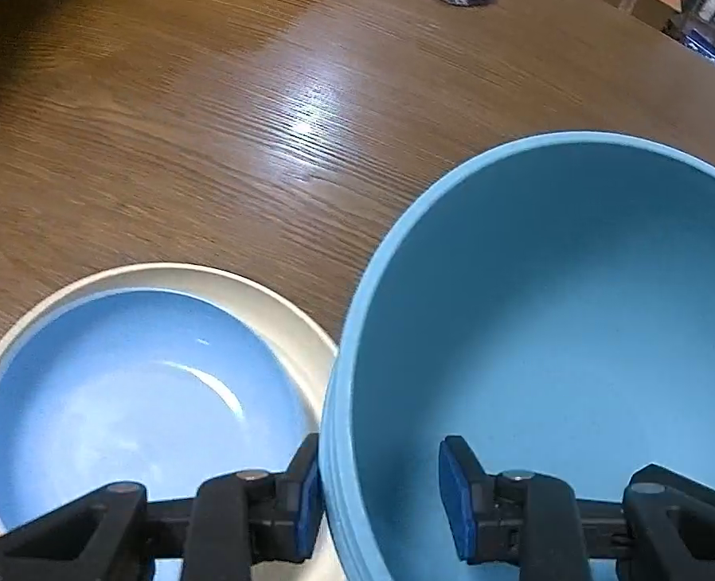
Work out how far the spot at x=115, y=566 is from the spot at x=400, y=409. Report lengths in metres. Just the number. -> 0.086
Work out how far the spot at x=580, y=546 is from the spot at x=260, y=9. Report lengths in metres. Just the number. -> 0.486
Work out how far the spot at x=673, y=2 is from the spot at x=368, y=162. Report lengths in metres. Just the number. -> 1.702
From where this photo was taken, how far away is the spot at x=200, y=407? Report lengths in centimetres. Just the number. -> 27.1
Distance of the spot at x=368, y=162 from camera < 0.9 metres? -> Yep.
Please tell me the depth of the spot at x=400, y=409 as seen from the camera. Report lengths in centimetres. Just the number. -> 14.4
